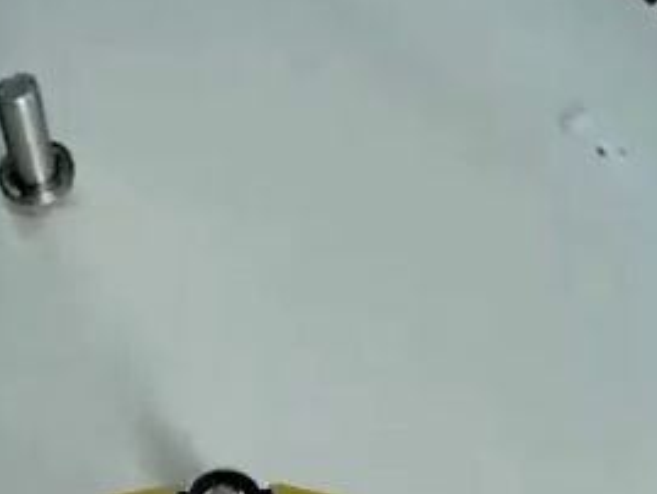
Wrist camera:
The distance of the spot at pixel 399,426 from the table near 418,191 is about 5.1 inches.
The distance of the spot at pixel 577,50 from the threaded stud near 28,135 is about 20.1 inches.
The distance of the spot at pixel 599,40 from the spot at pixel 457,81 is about 12.0 inches.
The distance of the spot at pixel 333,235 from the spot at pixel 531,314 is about 4.6 inches.
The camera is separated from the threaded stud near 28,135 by 6.9 inches.
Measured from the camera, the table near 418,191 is 11.1 inches away.
